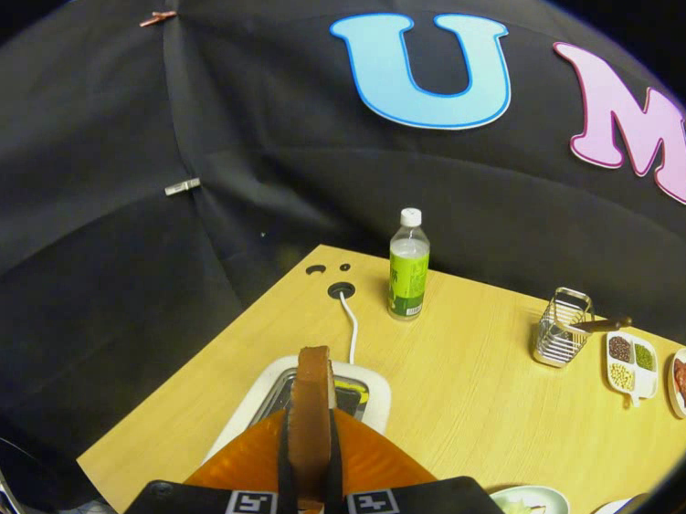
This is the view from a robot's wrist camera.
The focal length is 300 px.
Measured from the camera, the spot at pixel column 467, row 450 is 27.7 centimeters away.
The distance of the spot at pixel column 567, row 277 from the spot at pixel column 177, row 346 is about 104.5 centimeters.
The estimated depth of the spot at pixel column 248, row 113 from the camera is 64.4 centimeters.
Measured from the camera, the closer of the spot at pixel column 535, row 291 and the spot at pixel column 177, row 346 is the spot at pixel column 535, row 291.
